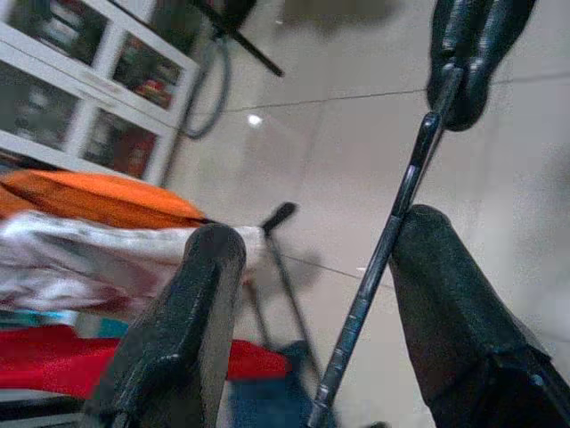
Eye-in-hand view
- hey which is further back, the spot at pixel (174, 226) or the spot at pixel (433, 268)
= spot at pixel (174, 226)
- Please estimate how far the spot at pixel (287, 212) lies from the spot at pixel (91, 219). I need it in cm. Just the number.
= 62.8
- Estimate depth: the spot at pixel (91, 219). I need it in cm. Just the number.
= 65.6
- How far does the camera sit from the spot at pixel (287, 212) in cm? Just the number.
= 117.3
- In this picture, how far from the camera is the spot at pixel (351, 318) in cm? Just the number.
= 10.7
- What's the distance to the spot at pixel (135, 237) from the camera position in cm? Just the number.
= 61.4
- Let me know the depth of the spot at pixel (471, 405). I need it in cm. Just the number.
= 6.3
